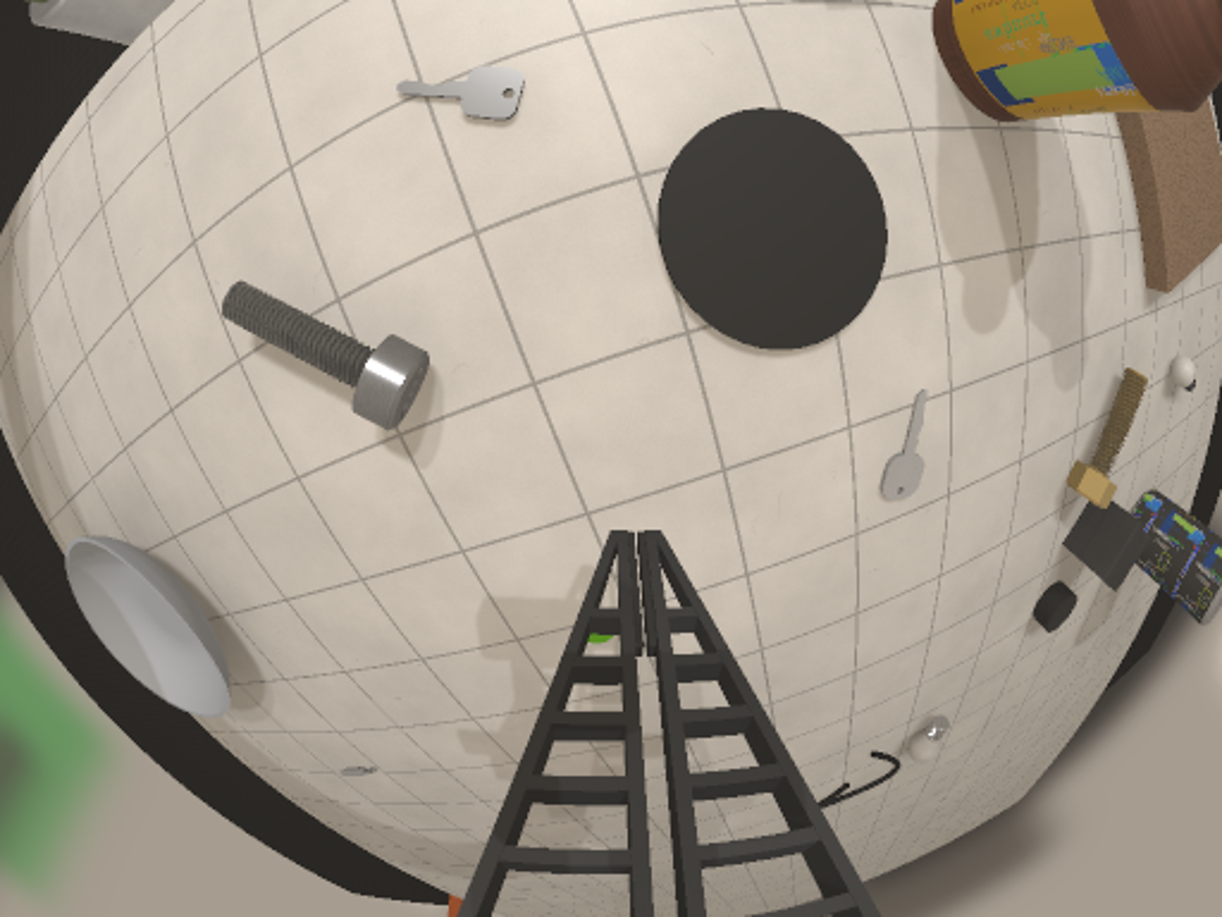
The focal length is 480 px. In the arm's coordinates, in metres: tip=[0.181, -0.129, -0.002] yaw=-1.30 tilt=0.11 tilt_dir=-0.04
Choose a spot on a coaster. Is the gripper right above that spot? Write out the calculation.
Coaster: at (772, 228)
Spot straight below the gripper: (618, 440)
Offset right in the image ~ 0.052 m
Offset up in the image ~ 0.082 m
Image right, in the arm's axes = (cos(yaw), sin(yaw)) = (cos(-1.30), sin(-1.30)) = (0.267, -0.964)
Image up, in the arm's axes = (-sin(yaw), cos(yaw)) = (0.964, 0.267)
Move = offset right * image right + offset up * image up = 0.052 * (0.267, -0.964) + 0.082 * (0.964, 0.267) = (0.093, -0.028) m
Goal = tip + move = (0.181, -0.129) + (0.093, -0.028) = (0.274, -0.157) m
Distance to move = sqrt(0.093**2 + (-0.028)**2) = 0.097 m
Lined up (within 0.02 m)? 0.097 >= 0.02, so no
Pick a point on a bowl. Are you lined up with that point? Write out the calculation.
Bowl: at (149, 624)
Spot straight below the gripper: (618, 440)
Offset right in the image ~ -0.331 m
Offset up in the image ~ -0.134 m
Image right, in the arm's axes = (cos(yaw), sin(yaw)) = (cos(-1.30), sin(-1.30)) = (0.267, -0.964)
Image up, in the arm's axes = (-sin(yaw), cos(yaw)) = (0.964, 0.267)
Move = offset right * image right + offset up * image up = -0.331 * (0.267, -0.964) + (-0.134) * (0.964, 0.267) = (-0.218, 0.283) m
Goal = tip + move = (0.181, -0.129) + (-0.218, 0.283) = (-0.037, 0.154) m
Distance to move = sqrt((-0.218)**2 + 0.283**2) = 0.357 m
Lined up (within 0.02 m)? 0.357 >= 0.02, so no
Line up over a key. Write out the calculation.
Key: at (905, 462)
Spot straight below the gripper: (618, 440)
Offset right in the image ~ 0.132 m
Offset up in the image ~ -0.009 m
Image right, in the arm's axes = (cos(yaw), sin(yaw)) = (cos(-1.30), sin(-1.30)) = (0.267, -0.964)
Image up, in the arm's axes = (-sin(yaw), cos(yaw)) = (0.964, 0.267)
Move = offset right * image right + offset up * image up = 0.132 * (0.267, -0.964) + (-0.009) * (0.964, 0.267) = (0.027, -0.130) m
Goal = tip + move = (0.181, -0.129) + (0.027, -0.130) = (0.208, -0.259) m
Distance to move = sqrt(0.027**2 + (-0.130)**2) = 0.133 m
Lined up before moving (within 0.02 m)? 0.133 >= 0.02, so no
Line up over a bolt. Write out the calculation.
Bolt: at (335, 354)
Spot straight below the gripper: (618, 440)
Offset right in the image ~ -0.096 m
Offset up in the image ~ 0.041 m
Image right, in the arm's axes = (cos(yaw), sin(yaw)) = (cos(-1.30), sin(-1.30)) = (0.267, -0.964)
Image up, in the arm's axes = (-sin(yaw), cos(yaw)) = (0.964, 0.267)
Move = offset right * image right + offset up * image up = -0.096 * (0.267, -0.964) + 0.041 * (0.964, 0.267) = (0.014, 0.103) m
Goal = tip + move = (0.181, -0.129) + (0.014, 0.103) = (0.195, -0.026) m
Distance to move = sqrt(0.014**2 + 0.103**2) = 0.104 m
Lined up before moving (within 0.02 m)? 0.104 >= 0.02, so no
